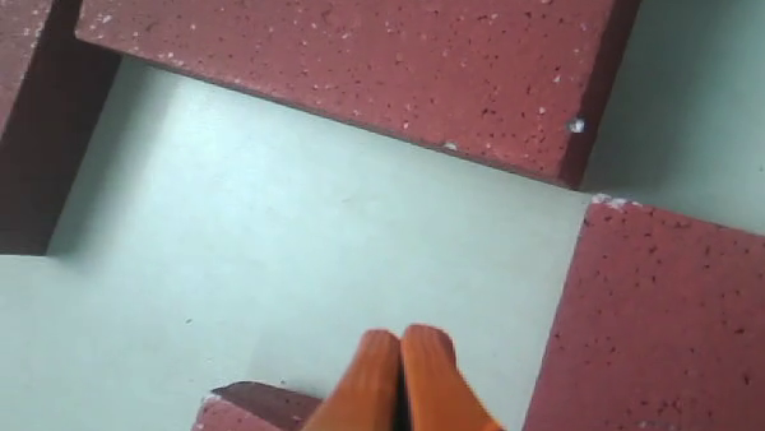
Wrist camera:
Is the arm lined up on the bricks, give or take 4 cm? Yes or no?
No.
How much further along its pointing direction must the tool tip go to reach the level of the bricks, in centimeters?
14.8 cm.
